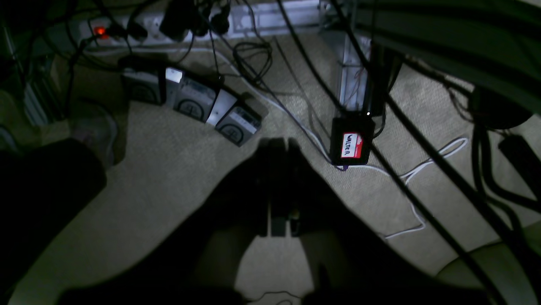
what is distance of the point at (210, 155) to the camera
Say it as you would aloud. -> seventy-three centimetres
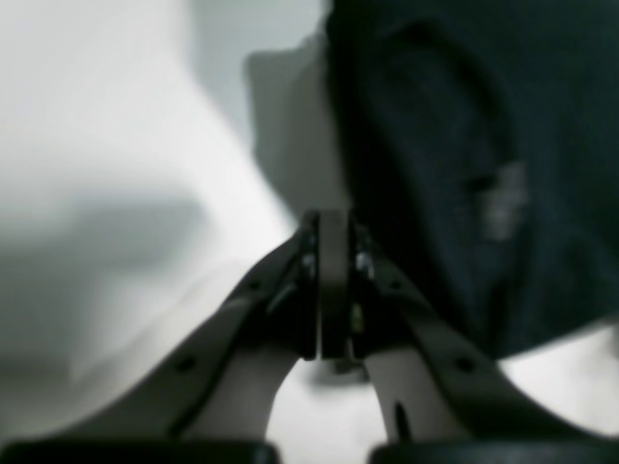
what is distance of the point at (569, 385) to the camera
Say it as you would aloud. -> twenty-three centimetres
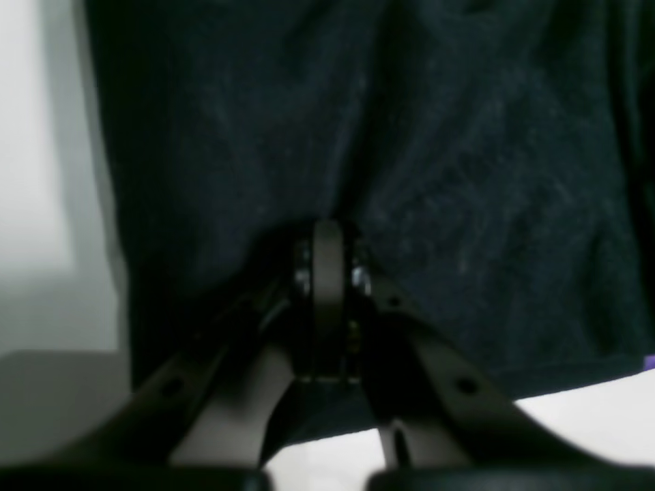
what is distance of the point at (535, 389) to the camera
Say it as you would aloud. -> fifteen centimetres
